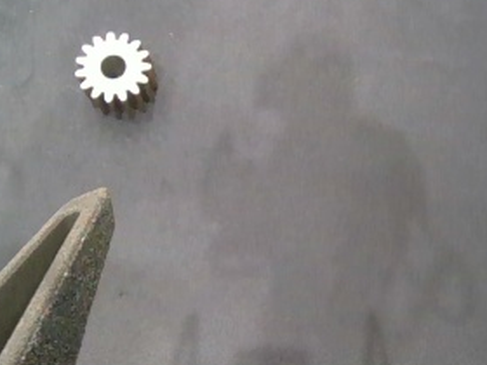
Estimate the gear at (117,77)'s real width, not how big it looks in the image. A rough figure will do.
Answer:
The width of the gear at (117,77) is 4cm.
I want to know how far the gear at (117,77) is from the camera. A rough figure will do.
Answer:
The depth at the gear at (117,77) is 33cm.
